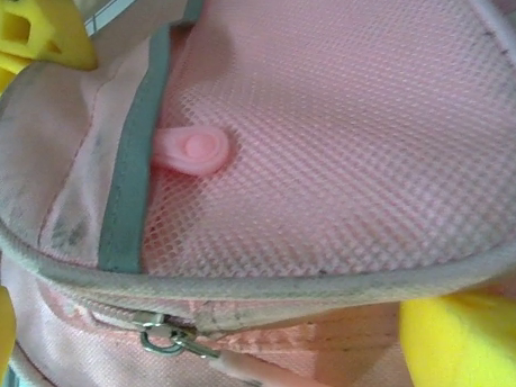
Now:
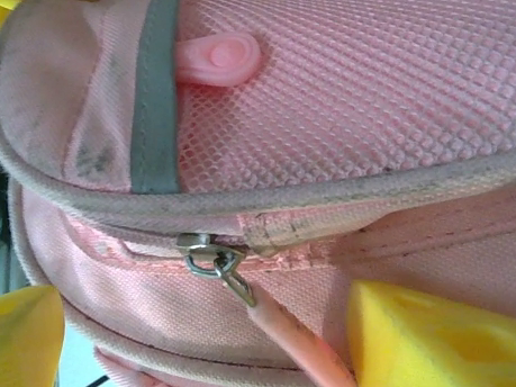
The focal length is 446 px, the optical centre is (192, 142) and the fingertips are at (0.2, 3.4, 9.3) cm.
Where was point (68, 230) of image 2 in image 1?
[39, 287]
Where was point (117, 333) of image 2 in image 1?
out of view
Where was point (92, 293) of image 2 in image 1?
[53, 352]
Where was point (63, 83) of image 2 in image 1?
[51, 155]
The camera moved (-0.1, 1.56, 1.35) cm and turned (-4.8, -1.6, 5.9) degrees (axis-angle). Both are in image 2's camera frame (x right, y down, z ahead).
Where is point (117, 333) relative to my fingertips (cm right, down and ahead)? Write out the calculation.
In image 1: out of view, so can't triangulate
Depth ≈ 11.7 cm
Right of the camera = (x − centre x) × depth / focal length = (117 − 192) × 11.7 / 446 = -2.0 cm
Down from the camera = (y − centre y) × depth / focal length = (333 − 142) × 11.7 / 446 = 5.0 cm
From the fingertips = (right, down, depth) − fingertips = (-2.0, 5.0, 11.7) − (0.2, 3.4, 9.3) = (-2.2, 1.6, 2.4) cm
Would closing now pinch that exact spot? no
